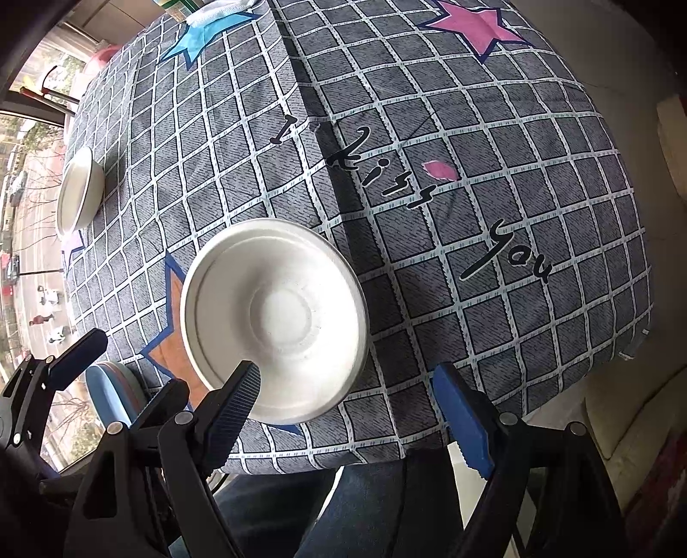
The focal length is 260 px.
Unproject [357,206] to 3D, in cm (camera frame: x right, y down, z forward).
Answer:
(0.9, -6.5, 19.5)

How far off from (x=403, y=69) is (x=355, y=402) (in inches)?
12.13

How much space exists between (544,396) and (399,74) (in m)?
0.331

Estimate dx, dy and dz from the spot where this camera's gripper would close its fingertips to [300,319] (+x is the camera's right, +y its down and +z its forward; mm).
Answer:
(-34, -16, 62)

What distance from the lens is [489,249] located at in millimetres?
187

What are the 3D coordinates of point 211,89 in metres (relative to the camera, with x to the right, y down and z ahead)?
(-0.149, -0.224, 0.201)

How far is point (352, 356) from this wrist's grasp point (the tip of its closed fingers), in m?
0.028

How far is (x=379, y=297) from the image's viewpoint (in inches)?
7.94

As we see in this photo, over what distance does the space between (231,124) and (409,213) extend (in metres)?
0.188

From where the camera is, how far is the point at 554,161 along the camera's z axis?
165 millimetres

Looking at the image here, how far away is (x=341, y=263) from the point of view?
152 mm

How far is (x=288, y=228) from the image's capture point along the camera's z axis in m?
0.154

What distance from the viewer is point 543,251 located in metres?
0.179

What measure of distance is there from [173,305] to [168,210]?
9.6 centimetres

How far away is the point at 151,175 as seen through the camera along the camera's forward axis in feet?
0.710

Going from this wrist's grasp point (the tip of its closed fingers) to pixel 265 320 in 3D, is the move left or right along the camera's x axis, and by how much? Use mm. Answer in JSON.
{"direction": "left", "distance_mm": 62}

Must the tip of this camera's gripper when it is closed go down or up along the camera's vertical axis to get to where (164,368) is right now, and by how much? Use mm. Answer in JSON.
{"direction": "down", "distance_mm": 48}

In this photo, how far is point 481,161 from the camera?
179 mm

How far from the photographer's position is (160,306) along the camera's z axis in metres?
0.225

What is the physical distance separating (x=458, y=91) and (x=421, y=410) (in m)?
0.288

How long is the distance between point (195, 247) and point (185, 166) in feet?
0.294

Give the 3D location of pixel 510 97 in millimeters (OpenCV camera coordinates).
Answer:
(157, -186, 163)
